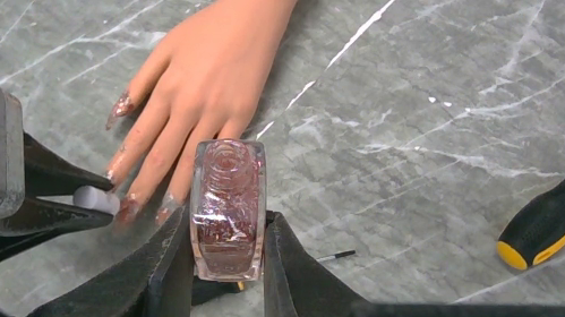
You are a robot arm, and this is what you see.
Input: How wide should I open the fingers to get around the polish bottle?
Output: 0.8 inches.
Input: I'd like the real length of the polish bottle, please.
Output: 1.7 inches.
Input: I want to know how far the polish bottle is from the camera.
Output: 5.1 inches.
